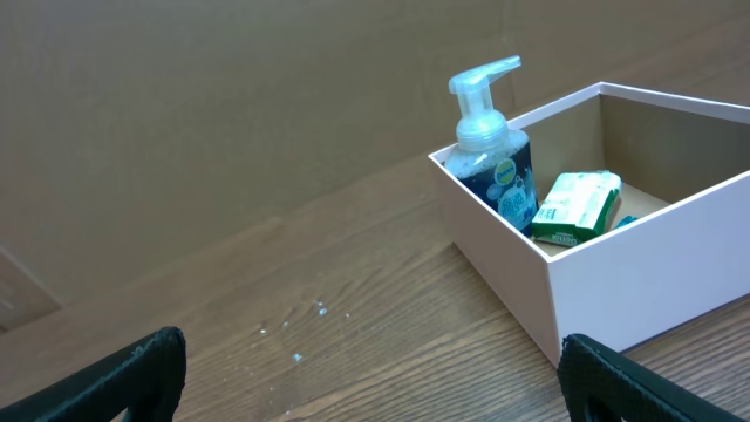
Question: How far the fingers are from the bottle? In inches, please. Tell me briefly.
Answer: Estimated at 9.9 inches.

